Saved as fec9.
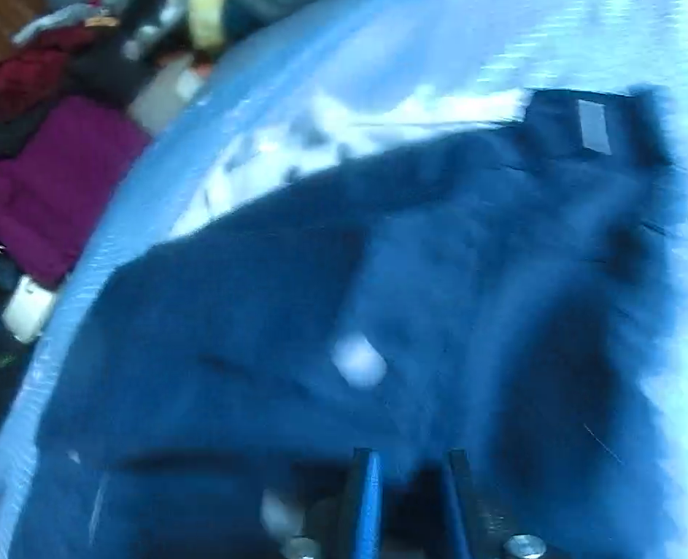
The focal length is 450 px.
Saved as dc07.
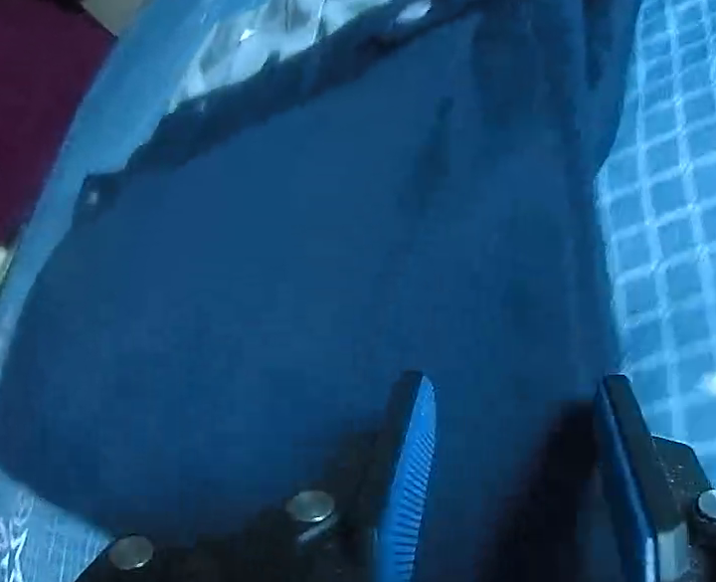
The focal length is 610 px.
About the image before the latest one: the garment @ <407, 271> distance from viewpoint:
7.1in
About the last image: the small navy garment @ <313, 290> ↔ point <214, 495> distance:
3.5in
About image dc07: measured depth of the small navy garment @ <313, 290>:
9.1in
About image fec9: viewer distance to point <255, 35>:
41.0in
